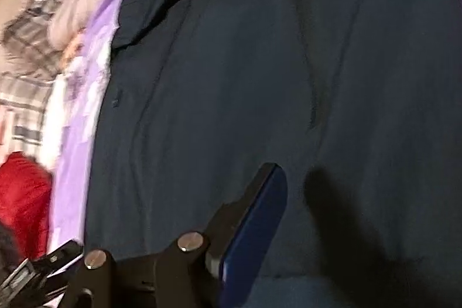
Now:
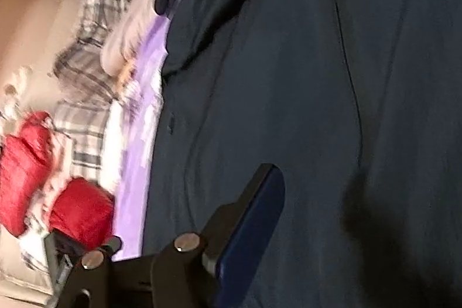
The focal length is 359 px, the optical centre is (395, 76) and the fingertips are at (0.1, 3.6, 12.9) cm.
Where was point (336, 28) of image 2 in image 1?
[295, 7]
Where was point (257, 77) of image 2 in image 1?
[210, 50]
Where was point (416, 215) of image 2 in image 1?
[370, 188]
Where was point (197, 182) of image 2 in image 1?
[144, 157]
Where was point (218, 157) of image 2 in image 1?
[164, 126]
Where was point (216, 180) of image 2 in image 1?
[165, 155]
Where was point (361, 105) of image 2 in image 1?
[315, 80]
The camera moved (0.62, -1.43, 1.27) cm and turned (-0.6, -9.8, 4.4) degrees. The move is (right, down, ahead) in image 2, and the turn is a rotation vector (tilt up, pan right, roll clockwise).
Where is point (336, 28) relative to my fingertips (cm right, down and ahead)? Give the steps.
Match in image 1: (295, 7)
Lens distortion: too large to triangulate
Depth ≈ 19.8 cm
Right of the camera = (x - centre x) * depth / focal length = (336 - 395) * 19.8 / 359 = -3.3 cm
Down from the camera = (y - centre y) * depth / focal length = (28 - 76) * 19.8 / 359 = -2.6 cm
Offset = (right, down, depth) - fingertips = (-3.3, -2.6, 19.8) - (0.1, 3.6, 12.9) = (-3.4, -6.2, 6.9) cm
Between the fingers? no
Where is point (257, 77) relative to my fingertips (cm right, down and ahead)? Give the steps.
Match in image 1: (210, 50)
Lens distortion: too large to triangulate
Depth ≈ 24.3 cm
Right of the camera ≈ -9.8 cm
Down from the camera ≈ 0.1 cm
Offset = (right, down, depth) - fingertips = (-9.8, 0.1, 24.3) - (0.1, 3.6, 12.9) = (-9.9, -3.5, 11.4) cm
Between the fingers? no
